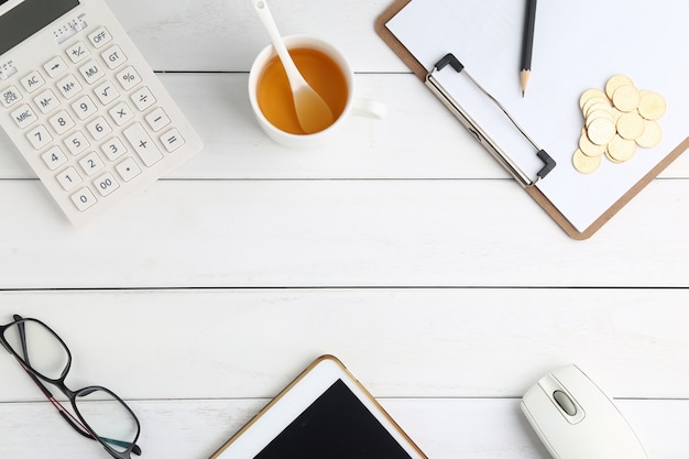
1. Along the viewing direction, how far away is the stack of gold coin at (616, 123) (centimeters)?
76.9
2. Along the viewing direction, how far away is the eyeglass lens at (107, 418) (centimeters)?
75.9
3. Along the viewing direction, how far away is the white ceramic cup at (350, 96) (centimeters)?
71.9
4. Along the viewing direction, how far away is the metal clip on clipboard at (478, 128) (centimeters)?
76.9
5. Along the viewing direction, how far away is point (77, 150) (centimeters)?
73.8
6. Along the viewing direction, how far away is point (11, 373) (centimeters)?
75.9
